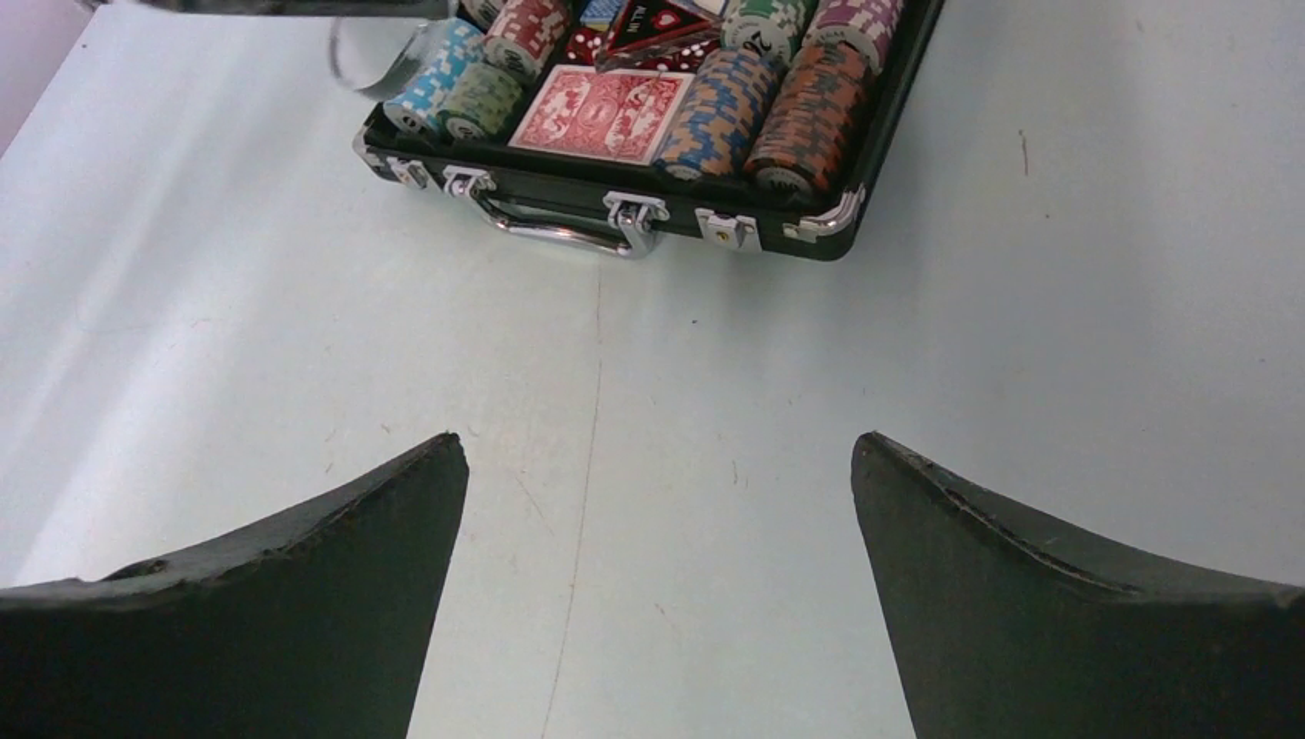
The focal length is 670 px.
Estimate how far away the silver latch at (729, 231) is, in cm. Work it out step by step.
True span: about 2.6 cm
Edges: (700, 226), (757, 236)
Apparent span = sqrt((757 - 700)^2 + (236 - 226)^2) = 58 px
Distance = focal length * true span / apparent span = 670 * 2.6 / 58 = 30.0 cm
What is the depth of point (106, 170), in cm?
55.3
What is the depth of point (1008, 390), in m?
0.257
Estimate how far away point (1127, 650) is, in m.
0.060
